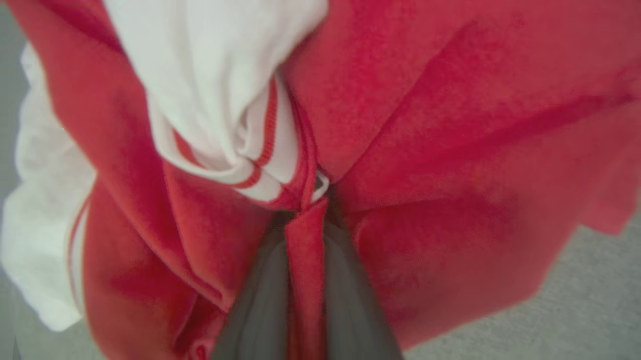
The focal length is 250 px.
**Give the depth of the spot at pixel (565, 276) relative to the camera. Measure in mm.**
99 mm

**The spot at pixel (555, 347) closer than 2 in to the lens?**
nope

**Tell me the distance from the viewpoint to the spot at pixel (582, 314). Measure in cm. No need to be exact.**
10 cm

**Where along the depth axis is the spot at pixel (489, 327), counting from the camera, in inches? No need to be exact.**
4 in

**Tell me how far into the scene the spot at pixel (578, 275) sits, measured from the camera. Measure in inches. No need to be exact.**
4 in

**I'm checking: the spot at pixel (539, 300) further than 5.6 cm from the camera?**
yep

